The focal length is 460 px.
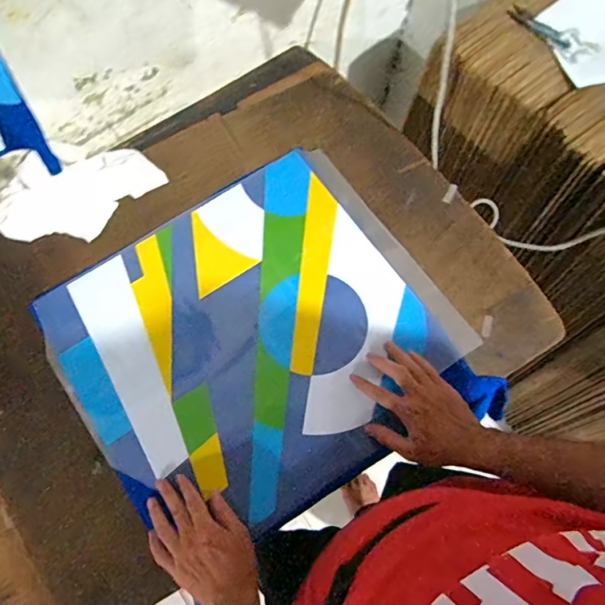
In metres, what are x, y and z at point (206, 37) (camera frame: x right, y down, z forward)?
(-0.153, -0.411, 0.734)

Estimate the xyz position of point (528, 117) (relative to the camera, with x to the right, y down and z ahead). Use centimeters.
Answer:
(35.3, -28.9, 78.0)

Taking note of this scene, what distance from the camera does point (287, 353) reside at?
0.651 m

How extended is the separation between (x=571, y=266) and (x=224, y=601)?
82.1cm

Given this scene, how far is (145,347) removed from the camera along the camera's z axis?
2.082 feet

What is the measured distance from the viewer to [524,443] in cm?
49.2

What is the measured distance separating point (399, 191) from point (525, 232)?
0.315 meters

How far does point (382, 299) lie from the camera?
0.674 meters

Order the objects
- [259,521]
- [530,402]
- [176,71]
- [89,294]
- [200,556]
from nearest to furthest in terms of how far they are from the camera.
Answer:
[200,556] → [259,521] → [89,294] → [176,71] → [530,402]

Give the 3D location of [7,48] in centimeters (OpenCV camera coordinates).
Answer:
(-36.3, -31.0, 55.5)

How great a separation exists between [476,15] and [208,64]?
446mm

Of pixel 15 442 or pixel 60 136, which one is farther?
pixel 60 136

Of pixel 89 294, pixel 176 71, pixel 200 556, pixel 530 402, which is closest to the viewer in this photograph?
pixel 200 556

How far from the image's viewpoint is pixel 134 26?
0.638m

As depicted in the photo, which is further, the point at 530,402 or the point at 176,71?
the point at 530,402

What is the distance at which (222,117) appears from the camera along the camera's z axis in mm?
784

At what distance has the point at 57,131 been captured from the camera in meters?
0.683

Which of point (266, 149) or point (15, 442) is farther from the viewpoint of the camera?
point (266, 149)

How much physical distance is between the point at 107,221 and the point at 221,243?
19.1cm

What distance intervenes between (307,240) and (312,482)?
13.94 inches

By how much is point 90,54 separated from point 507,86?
0.629 meters

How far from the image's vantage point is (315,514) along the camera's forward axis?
1.286 m

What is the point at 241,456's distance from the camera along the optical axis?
1.942 ft
